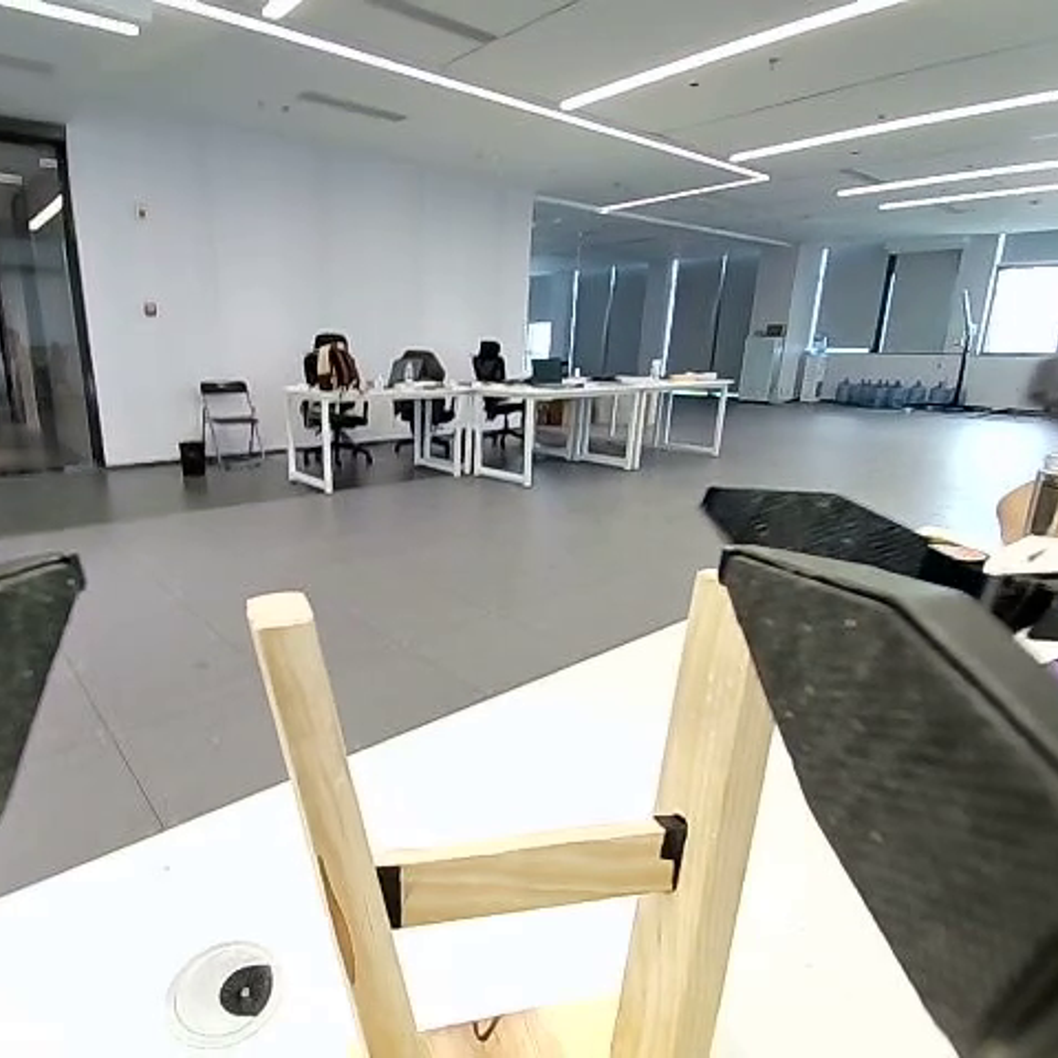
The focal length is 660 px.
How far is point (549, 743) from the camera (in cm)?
55.6
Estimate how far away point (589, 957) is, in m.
0.357
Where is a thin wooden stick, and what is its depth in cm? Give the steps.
Position in the image: (347, 882)
Opposite edges: (308, 835), (361, 821)
Size in the image = √((361 − 308)² + (835 − 821)²) = 55 px
Actual size ≈ 1.3 cm
Depth = focal length × actual size ÷ size in the image = 660 × 1.3 ÷ 55 = 15.6 cm
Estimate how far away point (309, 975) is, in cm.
34.6
